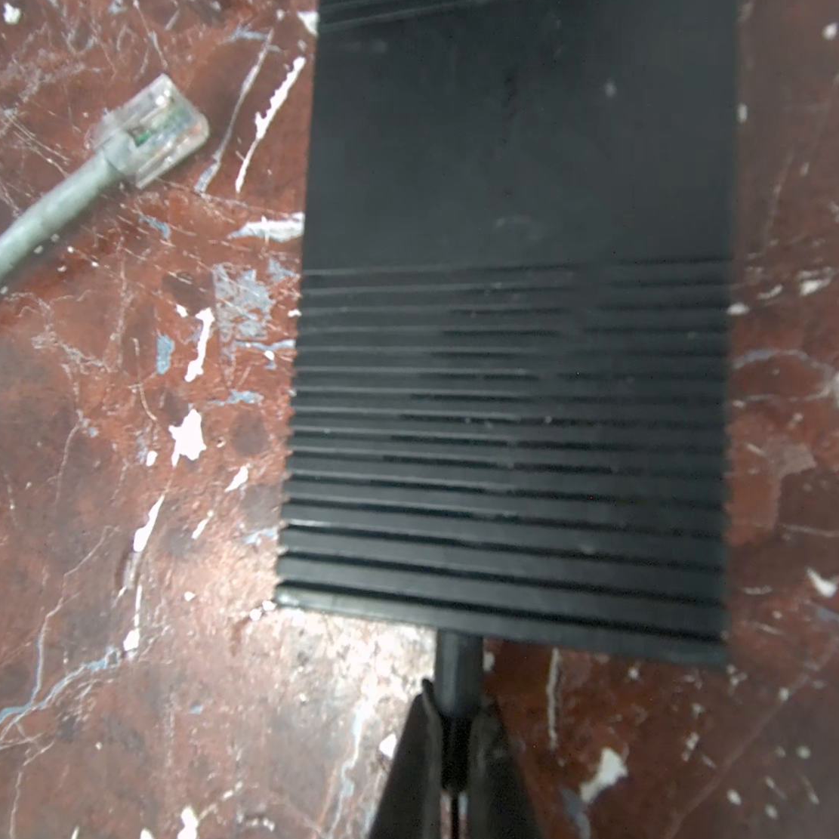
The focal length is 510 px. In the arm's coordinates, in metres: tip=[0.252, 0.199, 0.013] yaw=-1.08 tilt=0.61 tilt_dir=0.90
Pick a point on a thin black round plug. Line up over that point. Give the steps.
Thin black round plug: pixel (459, 664)
Where the gripper would land: (451, 702)
Offset right in the image ≈ 0.006 m
Offset up in the image ≈ 0.013 m
Image right, in the arm's axes = (cos(yaw), sin(yaw)) = (cos(-1.08), sin(-1.08)) = (0.471, -0.882)
Image up, in the arm's axes = (-sin(yaw), cos(yaw)) = (0.882, 0.471)
Move = offset right * image right + offset up * image up = 0.006 * (0.471, -0.882) + 0.013 * (0.882, 0.471) = (0.014, 0.001) m
Goal = tip + move = (0.252, 0.199) + (0.014, 0.001) = (0.266, 0.200) m
Distance to move = sqrt(0.014^2 + 0.001^2) = 0.014 m
Lined up before moving (within 0.02 m)? 0.014 < 0.02, so yes
